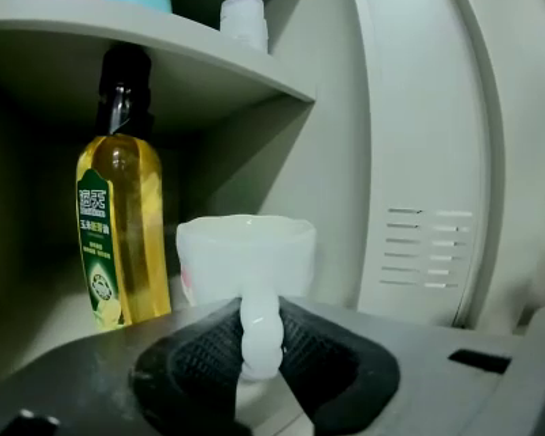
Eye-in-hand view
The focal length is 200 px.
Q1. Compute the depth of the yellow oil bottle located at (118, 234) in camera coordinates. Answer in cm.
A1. I'd say 9.7 cm.

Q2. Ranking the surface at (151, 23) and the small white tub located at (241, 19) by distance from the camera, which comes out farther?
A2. The small white tub located at (241, 19) lies farther out.

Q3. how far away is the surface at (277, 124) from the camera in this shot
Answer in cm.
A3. It's about 20.8 cm away.

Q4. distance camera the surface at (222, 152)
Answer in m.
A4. It's about 0.285 m away.

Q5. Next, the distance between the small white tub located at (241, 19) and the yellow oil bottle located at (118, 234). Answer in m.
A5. Close to 0.196 m.

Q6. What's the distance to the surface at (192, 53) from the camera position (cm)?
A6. Depth: 9.2 cm.

